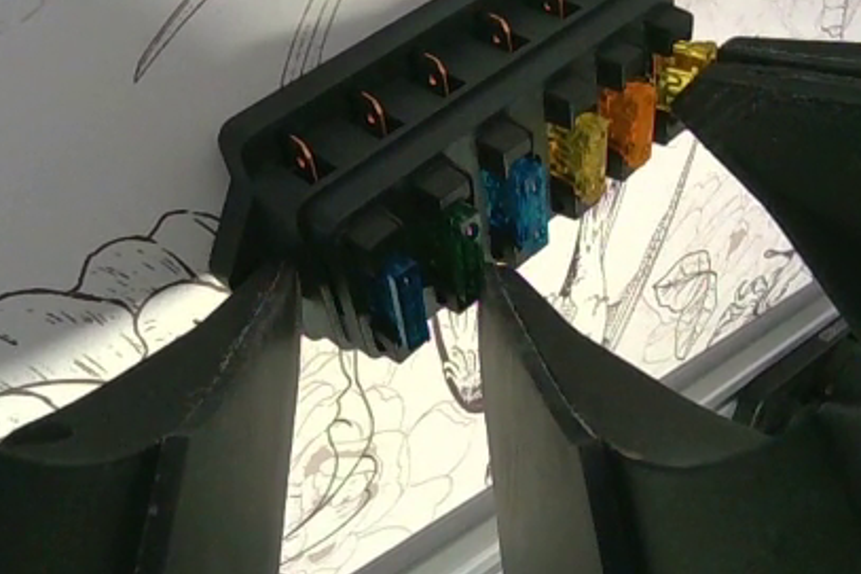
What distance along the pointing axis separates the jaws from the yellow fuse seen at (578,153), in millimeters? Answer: about 21 millimeters
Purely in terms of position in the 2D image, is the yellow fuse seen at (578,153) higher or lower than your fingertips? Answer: higher
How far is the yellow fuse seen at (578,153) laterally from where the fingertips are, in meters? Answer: right 0.040 meters
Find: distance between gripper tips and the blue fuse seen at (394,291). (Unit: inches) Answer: about 0.7 inches
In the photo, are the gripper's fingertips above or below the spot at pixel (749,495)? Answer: above
